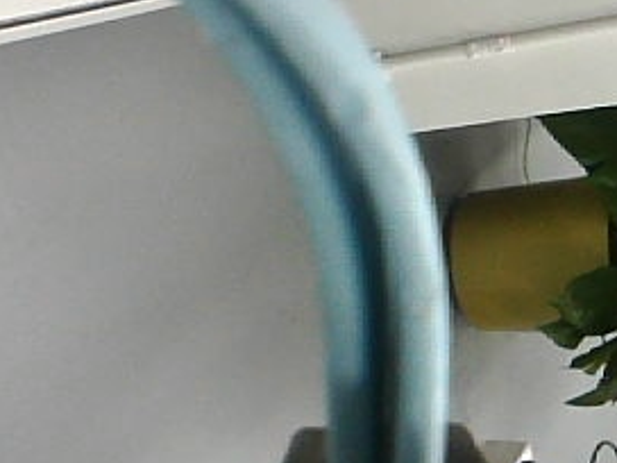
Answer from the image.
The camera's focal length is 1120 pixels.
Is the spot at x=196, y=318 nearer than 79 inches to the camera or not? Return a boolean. True
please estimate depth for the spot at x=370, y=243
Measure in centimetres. 8.8 centimetres
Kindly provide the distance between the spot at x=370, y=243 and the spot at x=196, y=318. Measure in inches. 54.9 inches
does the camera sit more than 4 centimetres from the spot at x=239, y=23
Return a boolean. True
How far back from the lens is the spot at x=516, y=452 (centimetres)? 55.4 centimetres
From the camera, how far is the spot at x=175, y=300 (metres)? 1.438 metres
